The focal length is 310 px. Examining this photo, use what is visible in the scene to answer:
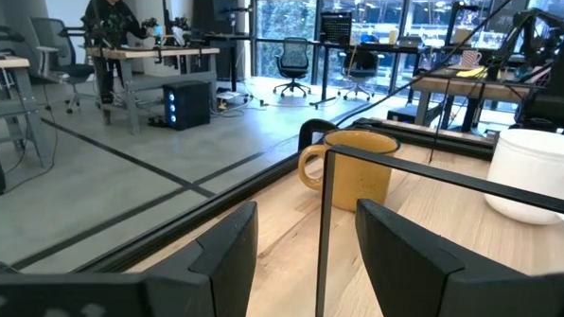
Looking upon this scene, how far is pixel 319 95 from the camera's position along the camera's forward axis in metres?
4.325

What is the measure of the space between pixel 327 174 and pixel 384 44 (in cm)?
355.5

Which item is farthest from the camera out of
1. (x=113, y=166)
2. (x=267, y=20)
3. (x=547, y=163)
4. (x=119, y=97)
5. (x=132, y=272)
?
(x=267, y=20)

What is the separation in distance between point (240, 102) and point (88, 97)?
2038mm

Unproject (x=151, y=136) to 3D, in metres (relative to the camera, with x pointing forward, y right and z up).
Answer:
(2.920, -1.253, 0.209)

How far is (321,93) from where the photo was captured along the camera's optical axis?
14.288 ft

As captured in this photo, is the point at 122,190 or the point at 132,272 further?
the point at 122,190

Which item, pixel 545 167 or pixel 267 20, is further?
pixel 267 20

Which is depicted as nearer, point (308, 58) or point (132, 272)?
point (132, 272)

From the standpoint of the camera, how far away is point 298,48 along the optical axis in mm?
4300

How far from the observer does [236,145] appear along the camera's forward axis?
2.762 m

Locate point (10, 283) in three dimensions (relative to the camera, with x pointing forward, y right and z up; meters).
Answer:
(0.035, -0.032, -0.015)

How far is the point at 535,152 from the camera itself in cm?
36.1

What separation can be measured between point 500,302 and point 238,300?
5.6 centimetres

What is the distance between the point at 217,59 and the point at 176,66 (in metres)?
0.605

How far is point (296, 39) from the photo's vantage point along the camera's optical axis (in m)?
4.220

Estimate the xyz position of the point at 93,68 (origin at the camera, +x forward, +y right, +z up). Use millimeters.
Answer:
(3393, -2128, 1013)

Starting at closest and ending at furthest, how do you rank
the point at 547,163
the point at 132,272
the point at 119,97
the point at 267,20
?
the point at 132,272 < the point at 547,163 < the point at 119,97 < the point at 267,20

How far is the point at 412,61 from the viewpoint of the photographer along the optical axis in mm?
3598

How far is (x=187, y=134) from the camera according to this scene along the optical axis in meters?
2.975

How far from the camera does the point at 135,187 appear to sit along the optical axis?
199.5cm

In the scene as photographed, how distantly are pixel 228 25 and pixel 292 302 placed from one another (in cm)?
384.3

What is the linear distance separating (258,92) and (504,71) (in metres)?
3.239
